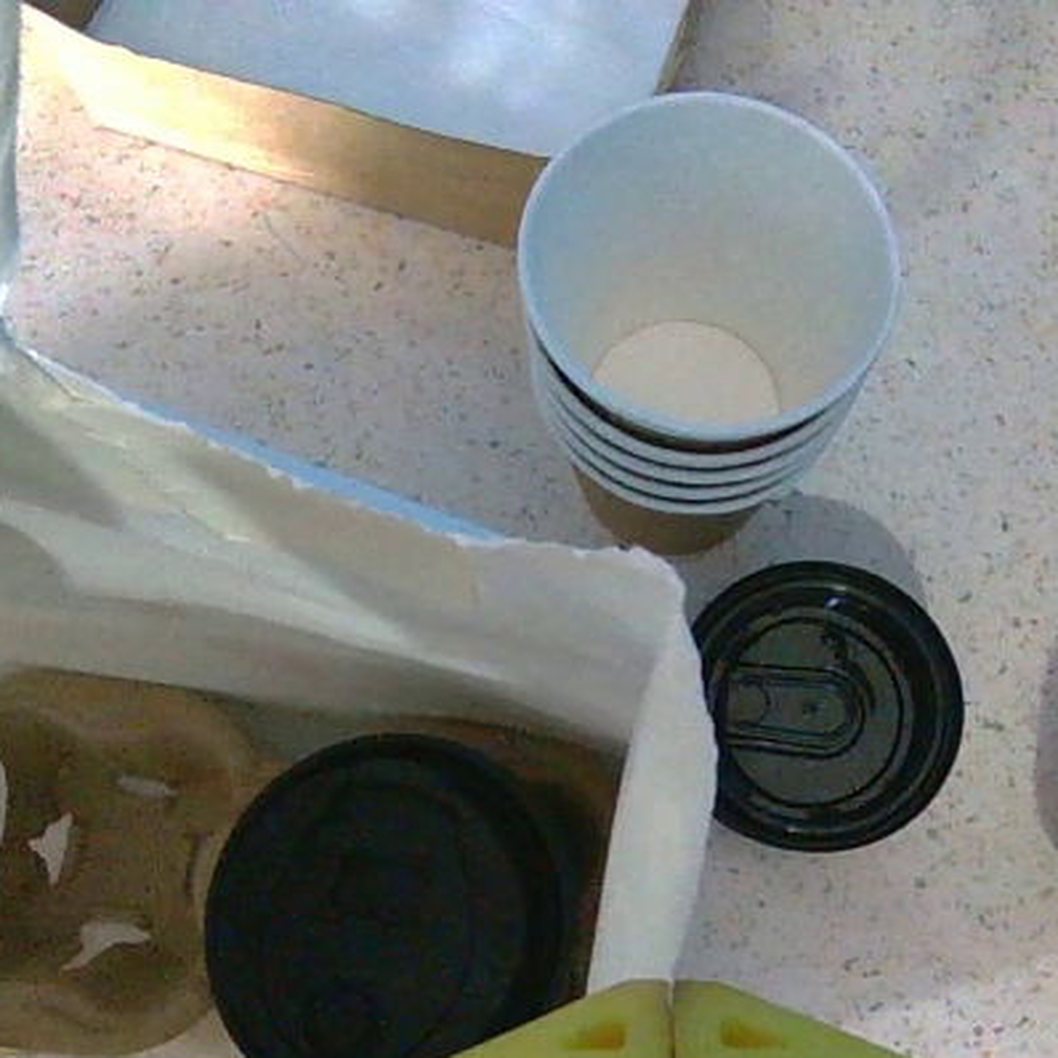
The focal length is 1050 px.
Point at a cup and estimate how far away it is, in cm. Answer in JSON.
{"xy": [711, 280], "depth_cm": 30.3}
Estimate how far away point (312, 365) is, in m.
0.378
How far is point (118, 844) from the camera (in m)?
0.327
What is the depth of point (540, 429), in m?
0.378
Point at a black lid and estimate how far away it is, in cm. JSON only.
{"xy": [828, 671], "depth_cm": 33.6}
